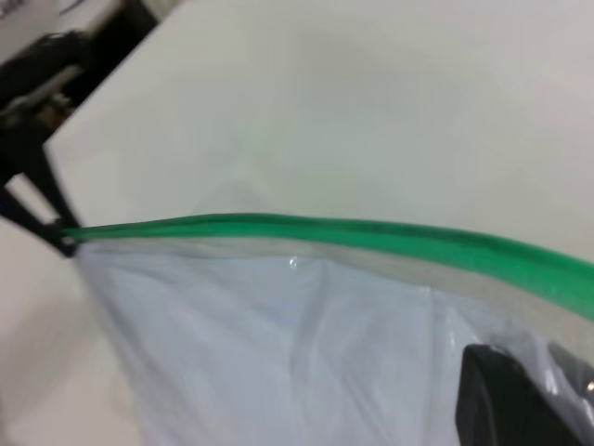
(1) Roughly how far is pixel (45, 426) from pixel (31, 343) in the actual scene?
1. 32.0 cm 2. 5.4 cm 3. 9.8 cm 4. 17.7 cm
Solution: 3
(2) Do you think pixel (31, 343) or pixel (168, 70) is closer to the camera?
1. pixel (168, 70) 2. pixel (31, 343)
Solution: 2
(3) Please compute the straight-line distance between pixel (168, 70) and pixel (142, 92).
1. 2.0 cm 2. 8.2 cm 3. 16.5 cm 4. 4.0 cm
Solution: 4
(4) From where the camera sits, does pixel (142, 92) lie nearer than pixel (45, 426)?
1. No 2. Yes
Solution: 1
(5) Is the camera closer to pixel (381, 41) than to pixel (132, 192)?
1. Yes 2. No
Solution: 1
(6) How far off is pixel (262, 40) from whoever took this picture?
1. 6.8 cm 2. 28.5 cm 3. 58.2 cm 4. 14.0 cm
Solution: 3
